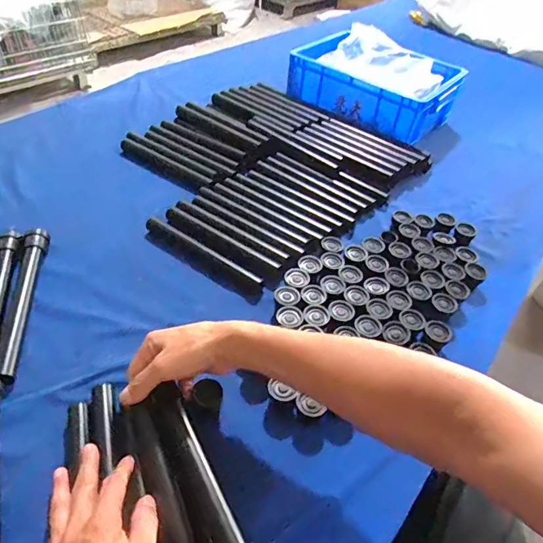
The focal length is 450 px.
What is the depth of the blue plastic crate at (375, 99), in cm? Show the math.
Edge pixels: (289, 56), (450, 111)
Actual span ~ 39.6 cm
Apparent span = sqrt((450 - 289)**2 + (111 - 56)**2) = 170 px
Distance from the camera = focal length * actual span / apparent span = 450 * 39.6 / 170 = 104.8 cm
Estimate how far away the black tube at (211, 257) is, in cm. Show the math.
Edge pixels: (146, 222), (262, 292)
Actual span ~ 20.9 cm
Apparent span = sqrt((262 - 146)**2 + (292 - 222)**2) = 135 px
Distance from the camera = focal length * actual span / apparent span = 450 * 20.9 / 135 = 69.7 cm
